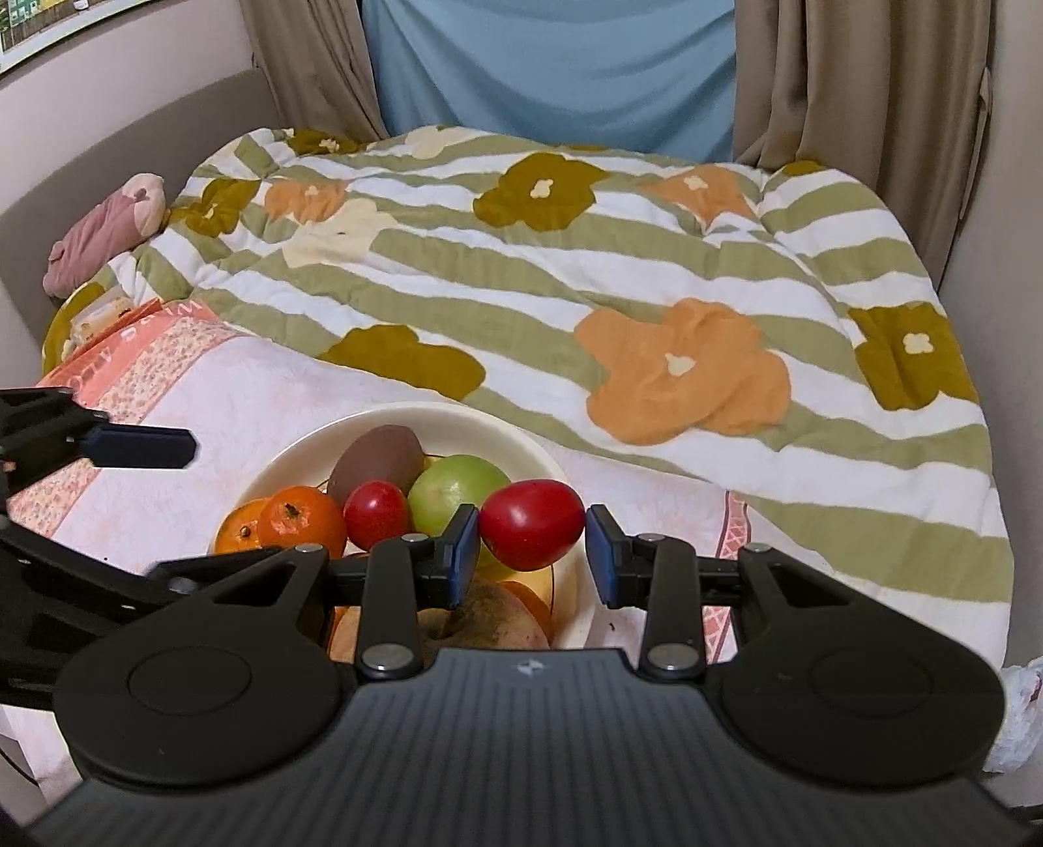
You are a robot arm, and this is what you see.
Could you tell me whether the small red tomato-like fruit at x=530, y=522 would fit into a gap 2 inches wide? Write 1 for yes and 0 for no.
1
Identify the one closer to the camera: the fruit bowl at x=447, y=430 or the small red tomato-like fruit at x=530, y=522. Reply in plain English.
The small red tomato-like fruit sits closer.
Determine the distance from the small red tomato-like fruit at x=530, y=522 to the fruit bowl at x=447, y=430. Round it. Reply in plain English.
5 inches
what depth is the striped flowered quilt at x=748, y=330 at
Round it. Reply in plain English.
That's 23 inches.
